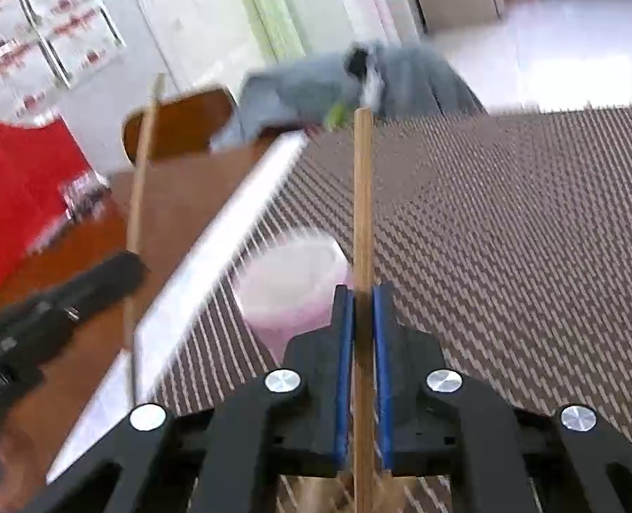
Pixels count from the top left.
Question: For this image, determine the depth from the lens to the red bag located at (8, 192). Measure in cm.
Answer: Roughly 79.3 cm from the viewpoint.

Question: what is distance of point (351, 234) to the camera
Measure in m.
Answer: About 0.484 m from the camera.

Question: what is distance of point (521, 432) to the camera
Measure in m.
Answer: Close to 0.072 m.

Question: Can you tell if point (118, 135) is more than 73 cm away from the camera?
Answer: Yes.

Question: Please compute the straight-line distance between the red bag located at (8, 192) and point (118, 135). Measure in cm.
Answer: Estimated: 56.0 cm.

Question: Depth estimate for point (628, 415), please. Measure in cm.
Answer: 23.1 cm or so.

